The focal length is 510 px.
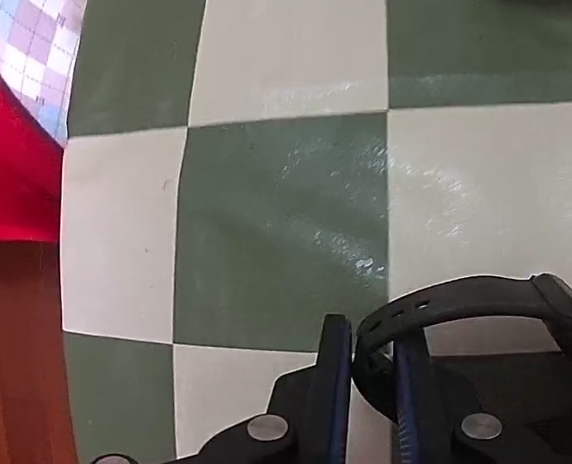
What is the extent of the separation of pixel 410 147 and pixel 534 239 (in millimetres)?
49

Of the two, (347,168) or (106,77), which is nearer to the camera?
(347,168)

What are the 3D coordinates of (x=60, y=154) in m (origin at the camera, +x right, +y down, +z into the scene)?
(-0.156, -0.050, 0.320)

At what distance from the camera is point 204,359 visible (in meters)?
0.17

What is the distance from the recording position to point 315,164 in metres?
0.17

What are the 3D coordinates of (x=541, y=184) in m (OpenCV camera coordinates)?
(0.078, -0.014, 0.141)

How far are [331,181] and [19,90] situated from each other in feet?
0.72

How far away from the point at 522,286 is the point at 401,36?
0.10 metres

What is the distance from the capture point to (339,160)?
163mm

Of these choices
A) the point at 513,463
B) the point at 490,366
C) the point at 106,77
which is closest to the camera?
the point at 513,463

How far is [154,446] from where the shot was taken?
0.17m

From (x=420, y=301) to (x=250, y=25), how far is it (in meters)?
0.12

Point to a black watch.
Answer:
[540,345]

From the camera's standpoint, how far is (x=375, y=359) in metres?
0.12

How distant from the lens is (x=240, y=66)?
181mm

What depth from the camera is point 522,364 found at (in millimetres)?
134

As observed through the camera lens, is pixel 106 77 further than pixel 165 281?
Yes

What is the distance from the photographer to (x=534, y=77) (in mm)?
146
